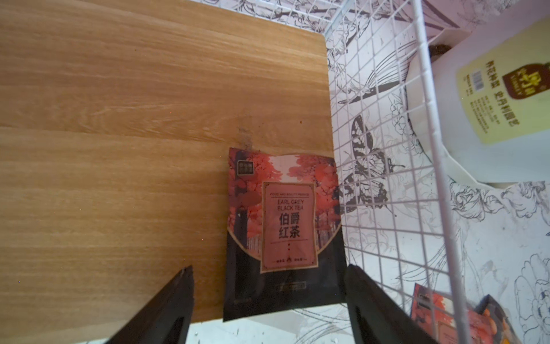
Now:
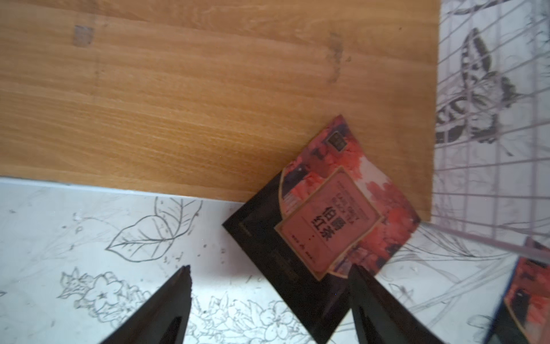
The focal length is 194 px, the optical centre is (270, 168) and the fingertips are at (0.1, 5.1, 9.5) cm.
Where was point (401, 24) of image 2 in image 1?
[301, 118]
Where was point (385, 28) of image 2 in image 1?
[288, 122]
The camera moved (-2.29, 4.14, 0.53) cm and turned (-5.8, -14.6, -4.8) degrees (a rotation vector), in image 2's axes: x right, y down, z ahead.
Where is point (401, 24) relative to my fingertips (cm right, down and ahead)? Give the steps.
Match in image 1: (301, 118)
Lens distortion: small
With the camera's turn undone = (301, 118) rotated by (5.8, 14.6, 4.8) degrees = (363, 97)
Shift in y = 97 - 24 = 73 px
Pixels from centre = 97 - 168 = -71 px
Depth = (focal length * move down - pixels from centre * move ahead) / shift = (194 * 4.14 - (-71) * 0.53) / 73 = (803.16 - (-37.63)) / 73 = 840.79 / 73 = 11.5 cm
Right of the camera ~ 7.9 cm
Down from the camera ~ -8.0 cm
From the fingertips = (right, down, depth) - fingertips = (7.9, -8.0, 11.5) - (0.1, 5.1, 9.5) = (7.8, -13.1, 2.0) cm
Would the fingertips close on that exact spot? no
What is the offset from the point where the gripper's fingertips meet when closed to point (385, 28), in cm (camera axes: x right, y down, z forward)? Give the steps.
Match in image 1: (288, 122)
Lens distortion: small
With the camera's turn undone = (288, 122) rotated by (5.8, 14.6, 4.8) degrees = (347, 101)
Shift in y = 101 - 28 = 73 px
Pixels from centre = 101 - 168 = -67 px
Depth = (focal length * move down - pixels from centre * move ahead) / shift = (194 * 4.14 - (-67) * 0.53) / 73 = (803.16 - (-35.51)) / 73 = 838.67 / 73 = 11.5 cm
Right of the camera ~ 6.9 cm
Down from the camera ~ -7.8 cm
From the fingertips = (right, down, depth) - fingertips = (6.9, -7.8, 11.5) - (0.1, 5.1, 9.5) = (6.8, -12.9, 2.0) cm
Would the fingertips close on that exact spot? no
